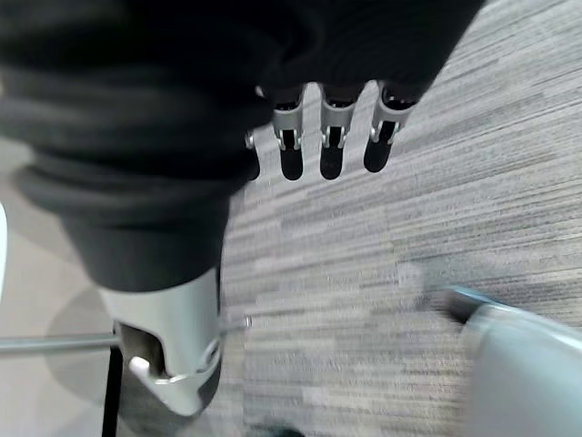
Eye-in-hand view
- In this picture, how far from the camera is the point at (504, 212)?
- around 0.524 metres
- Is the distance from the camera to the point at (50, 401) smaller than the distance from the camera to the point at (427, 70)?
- no
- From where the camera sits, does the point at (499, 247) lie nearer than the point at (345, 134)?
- no
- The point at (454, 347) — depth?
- around 0.520 metres
